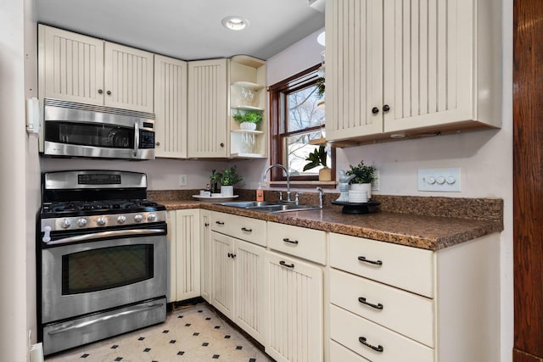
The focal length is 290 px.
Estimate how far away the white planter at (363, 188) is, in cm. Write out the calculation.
Opposite edges: (350, 188), (371, 188)
True span ≈ 12.4 cm
Apparent span = 371 − 350 = 21 px
Depth = focal length × true span / apparent span = 290 × 12.4 / 21 = 171.2 cm
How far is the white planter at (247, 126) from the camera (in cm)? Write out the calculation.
Opposite edges: (239, 125), (256, 127)
True span ≈ 16.1 cm
Apparent span = √((256 − 239)² + (127 − 125)²) = 17 px
Depth = focal length × true span / apparent span = 290 × 16.1 / 17 = 274.6 cm
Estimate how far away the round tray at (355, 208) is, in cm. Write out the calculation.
Opposite edges: (331, 204), (380, 204)
True span ≈ 27.0 cm
Apparent span = 380 − 331 = 49 px
Depth = focal length × true span / apparent span = 290 × 27.0 / 49 = 159.8 cm
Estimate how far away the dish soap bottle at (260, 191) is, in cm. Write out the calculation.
Opposite edges: (260, 181), (260, 202)
True span ≈ 19.2 cm
Apparent span = 202 − 181 = 21 px
Depth = focal length × true span / apparent span = 290 × 19.2 / 21 = 265.1 cm
